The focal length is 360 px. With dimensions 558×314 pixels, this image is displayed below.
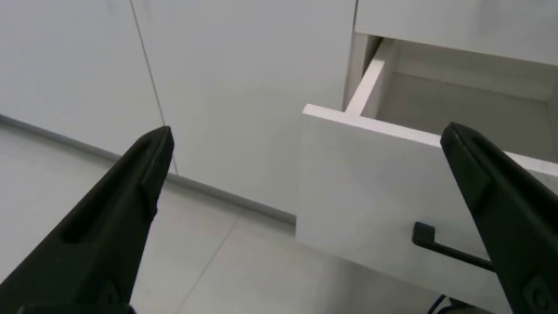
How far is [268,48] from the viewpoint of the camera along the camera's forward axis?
0.533 m

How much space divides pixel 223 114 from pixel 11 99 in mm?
642

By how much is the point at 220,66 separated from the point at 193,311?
0.476 m

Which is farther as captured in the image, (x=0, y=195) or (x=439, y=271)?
(x=0, y=195)

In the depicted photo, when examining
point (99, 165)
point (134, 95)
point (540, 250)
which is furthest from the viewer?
point (99, 165)

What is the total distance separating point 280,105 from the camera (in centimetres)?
58.9

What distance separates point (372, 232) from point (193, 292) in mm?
474

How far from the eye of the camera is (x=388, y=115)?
59.3 centimetres

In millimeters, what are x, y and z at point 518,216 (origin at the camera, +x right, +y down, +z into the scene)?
(61, 15, 89)

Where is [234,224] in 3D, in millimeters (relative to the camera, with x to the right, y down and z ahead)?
(-102, 157, 824)

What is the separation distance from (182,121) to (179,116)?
1.3cm

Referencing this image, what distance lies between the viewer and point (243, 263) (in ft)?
2.501

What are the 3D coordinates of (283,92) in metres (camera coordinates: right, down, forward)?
(0.007, -0.103, 0.570)

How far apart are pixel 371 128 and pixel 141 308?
0.630 m

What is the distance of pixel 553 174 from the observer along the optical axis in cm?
27.0

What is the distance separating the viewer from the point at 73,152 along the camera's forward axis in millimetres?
985

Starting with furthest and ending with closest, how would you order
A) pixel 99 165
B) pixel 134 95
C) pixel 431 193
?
pixel 99 165
pixel 134 95
pixel 431 193

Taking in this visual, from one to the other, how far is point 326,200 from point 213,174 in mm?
424

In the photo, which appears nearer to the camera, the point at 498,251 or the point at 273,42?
the point at 498,251

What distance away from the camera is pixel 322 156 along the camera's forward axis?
352mm

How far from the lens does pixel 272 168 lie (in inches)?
27.00

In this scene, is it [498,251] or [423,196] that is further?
[423,196]

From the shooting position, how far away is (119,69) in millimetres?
688
